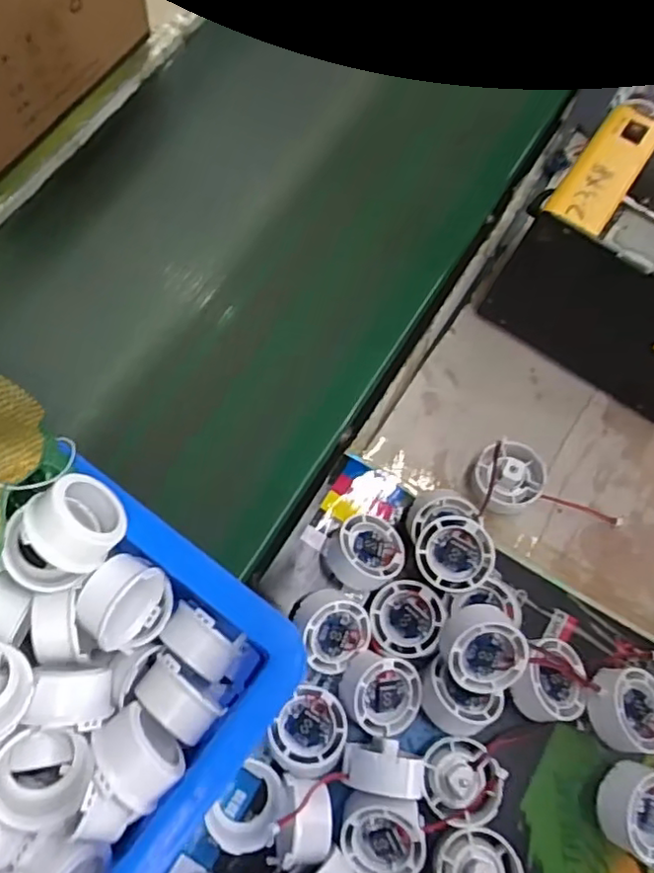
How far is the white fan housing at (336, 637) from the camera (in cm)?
45.4
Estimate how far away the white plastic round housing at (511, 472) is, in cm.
50.8
